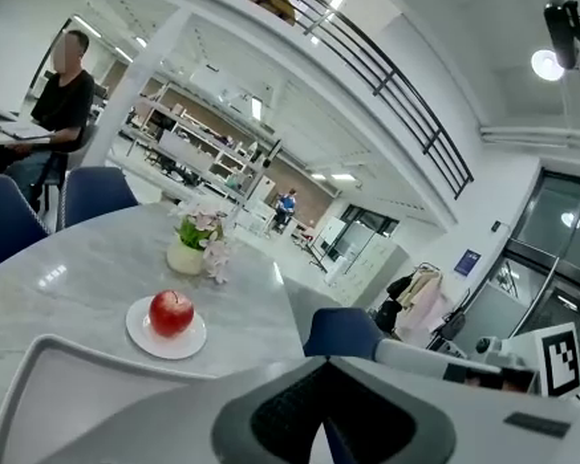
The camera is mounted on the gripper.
At what distance from the camera does the spot at column 263, row 211 appear? Roughly is fine. Answer in a sentence. Answer: The range from the camera to the spot at column 263, row 211 is 5.4 m.
Please report the distance between the lens and the spot at column 279, row 104. Roughly is fine. Answer in a sentence. Answer: The spot at column 279, row 104 has a depth from the camera of 3.8 m.
Say the depth of the spot at column 153, row 292. Roughly is fine. Answer in a sentence. Answer: Measured from the camera, the spot at column 153, row 292 is 0.4 m away.
the spot at column 304, row 245 further than 12 m from cam Answer: Nope.
Given 2 m, is the spot at column 337, row 260 nearer the camera than that? Answer: Nope.
